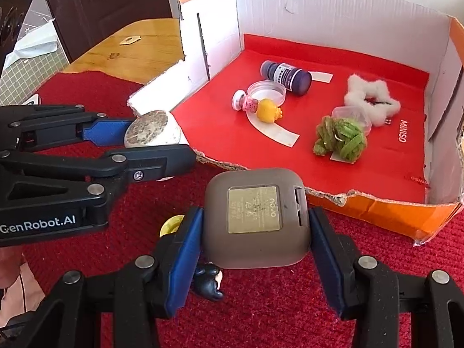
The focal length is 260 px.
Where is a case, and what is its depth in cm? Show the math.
Location: (256, 218)
Edges: (204, 221), (307, 216)
Size in pixels = √((307 - 204)² + (221 - 216)²) = 103 px
Actual size ≈ 4.6 cm
Distance from the camera = focal length · actual size / size in pixels = 260 · 4.6 / 103 = 11.6 cm
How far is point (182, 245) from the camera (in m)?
0.087
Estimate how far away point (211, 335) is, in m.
0.128
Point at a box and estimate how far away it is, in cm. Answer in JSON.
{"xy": [339, 6], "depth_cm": 26.1}
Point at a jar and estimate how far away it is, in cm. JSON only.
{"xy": [151, 129], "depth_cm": 13.9}
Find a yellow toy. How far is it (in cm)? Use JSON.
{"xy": [268, 110], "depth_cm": 23.7}
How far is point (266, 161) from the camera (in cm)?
21.2
